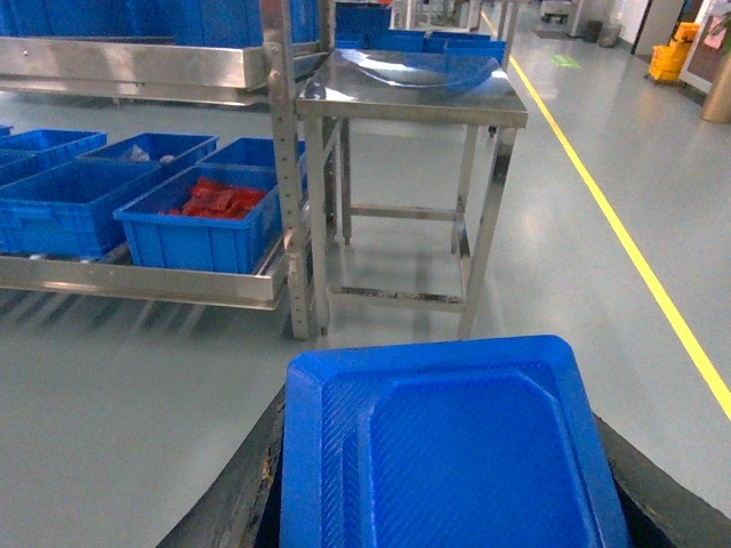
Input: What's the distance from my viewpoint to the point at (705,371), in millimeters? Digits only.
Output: 1494
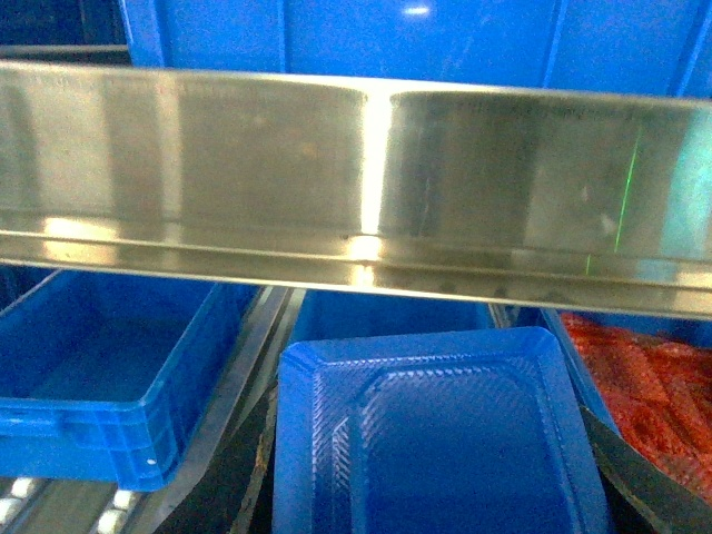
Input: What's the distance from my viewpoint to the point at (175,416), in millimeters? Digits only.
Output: 616
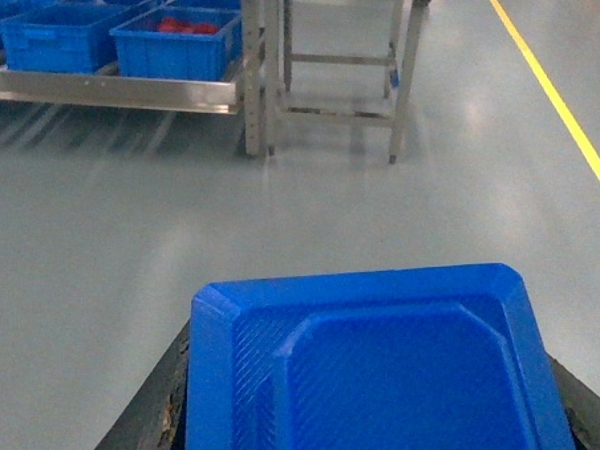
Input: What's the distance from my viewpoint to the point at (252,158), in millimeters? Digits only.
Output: 2054
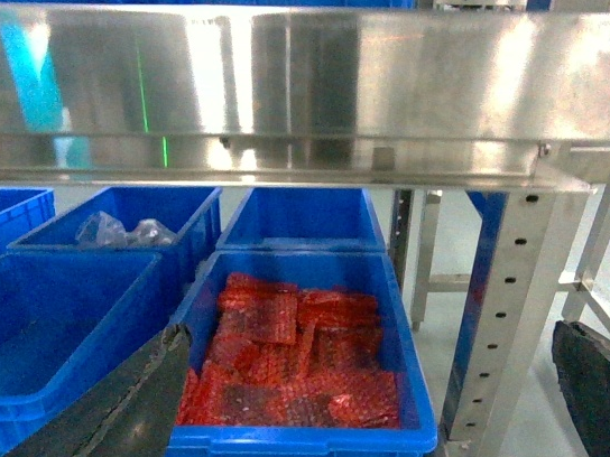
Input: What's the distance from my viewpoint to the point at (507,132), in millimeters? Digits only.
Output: 255
